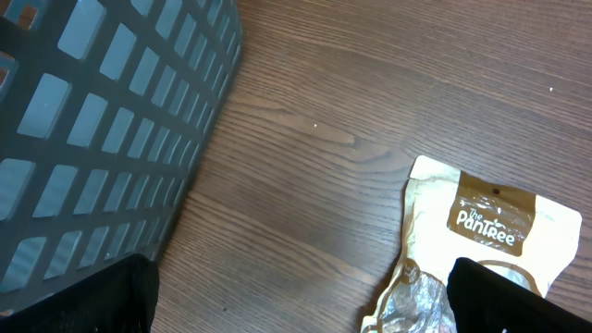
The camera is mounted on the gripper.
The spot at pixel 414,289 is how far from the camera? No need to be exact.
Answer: approximately 27 cm
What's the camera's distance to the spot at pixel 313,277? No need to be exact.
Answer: approximately 31 cm
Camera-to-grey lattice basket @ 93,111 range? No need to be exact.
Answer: approximately 15 cm
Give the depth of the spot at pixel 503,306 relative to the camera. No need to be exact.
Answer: approximately 7 cm
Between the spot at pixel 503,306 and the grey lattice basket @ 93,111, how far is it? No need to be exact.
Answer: approximately 18 cm
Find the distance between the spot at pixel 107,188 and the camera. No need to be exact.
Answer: approximately 18 cm
